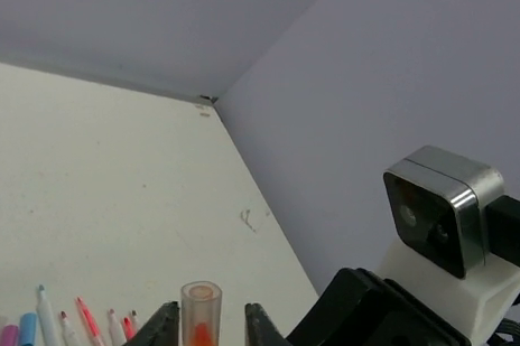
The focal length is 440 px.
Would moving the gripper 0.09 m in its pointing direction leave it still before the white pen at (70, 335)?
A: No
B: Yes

B

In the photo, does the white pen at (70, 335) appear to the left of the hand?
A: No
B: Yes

B

